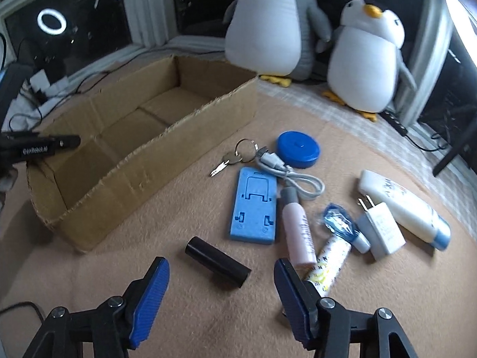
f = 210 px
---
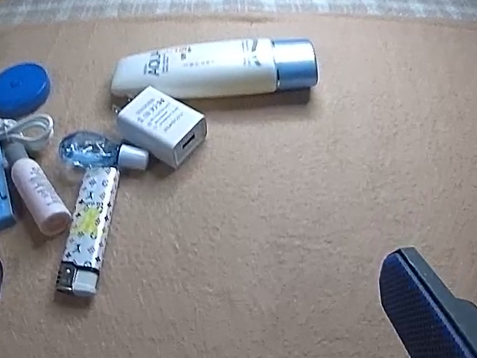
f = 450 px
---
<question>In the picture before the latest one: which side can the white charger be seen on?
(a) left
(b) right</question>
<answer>b</answer>
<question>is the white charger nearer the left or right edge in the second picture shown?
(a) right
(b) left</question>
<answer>b</answer>
